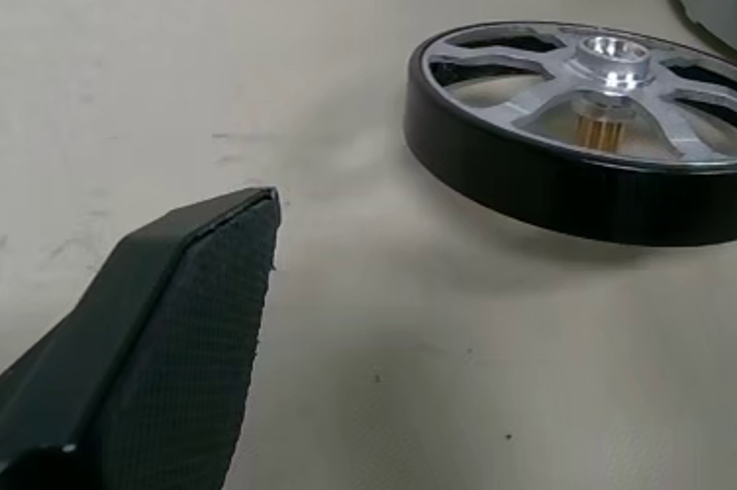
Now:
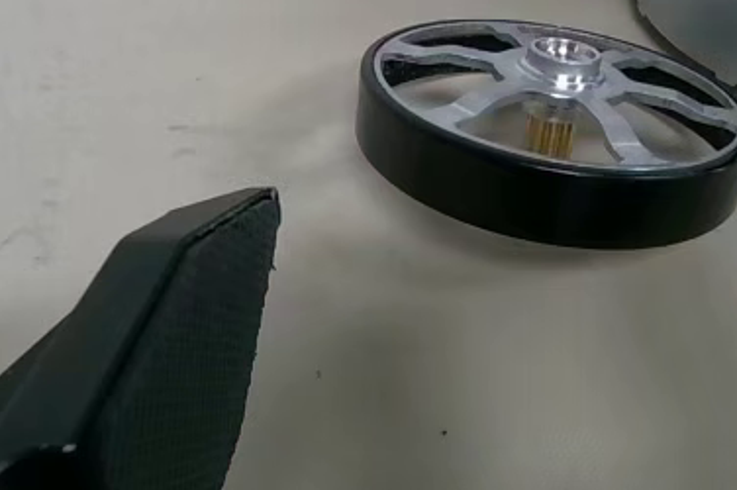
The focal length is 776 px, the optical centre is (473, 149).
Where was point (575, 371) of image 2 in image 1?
[690, 391]
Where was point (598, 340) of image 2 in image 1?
[706, 355]
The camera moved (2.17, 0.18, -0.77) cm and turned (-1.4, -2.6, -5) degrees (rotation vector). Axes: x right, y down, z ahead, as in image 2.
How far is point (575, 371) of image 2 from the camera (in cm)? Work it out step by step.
Same point in image 1: (690, 391)
Lens distortion: small
Corrected for the turn = (690, 391) rotated by (1.4, 2.6, 5) degrees = (705, 393)
Disparity in x = 705 - 575 = 130 px
Pixels from centre = 705 - 473 = 232 px
Depth = (focal length * move right - pixels from centre * move ahead) / disparity = (776 * 2.17 - 232 * (-0.77)) / 130 = (1683.92 - (-178.64)) / 130 = 1862.56 / 130 = 14.3 cm
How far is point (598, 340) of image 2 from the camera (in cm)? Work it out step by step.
Same point in image 1: (706, 355)
Lens distortion: small
Corrected for the turn = (706, 355) rotated by (1.4, 2.6, 5) degrees = (725, 359)
Disparity in x = 725 - 598 = 127 px
Pixels from centre = 725 - 473 = 252 px
Depth = (focal length * move right - pixels from centre * move ahead) / disparity = (776 * 2.17 - 252 * (-0.77)) / 127 = (1683.92 - (-194.04)) / 127 = 1877.96 / 127 = 14.8 cm
